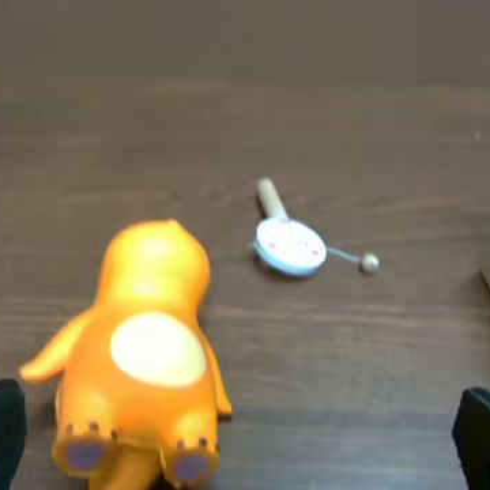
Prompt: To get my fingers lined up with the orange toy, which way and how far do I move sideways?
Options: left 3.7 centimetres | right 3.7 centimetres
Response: left 3.7 centimetres

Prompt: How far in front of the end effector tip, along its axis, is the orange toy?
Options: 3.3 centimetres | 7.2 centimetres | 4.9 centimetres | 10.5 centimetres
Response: 4.9 centimetres

